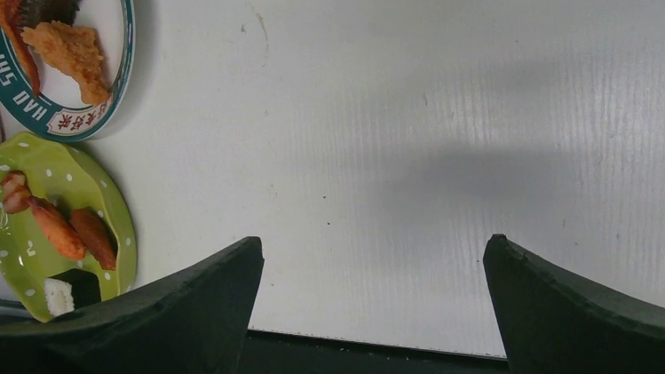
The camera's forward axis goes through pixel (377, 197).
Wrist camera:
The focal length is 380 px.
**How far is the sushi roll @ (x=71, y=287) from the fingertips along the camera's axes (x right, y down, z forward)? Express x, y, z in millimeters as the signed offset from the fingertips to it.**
[-277, 64, 196]

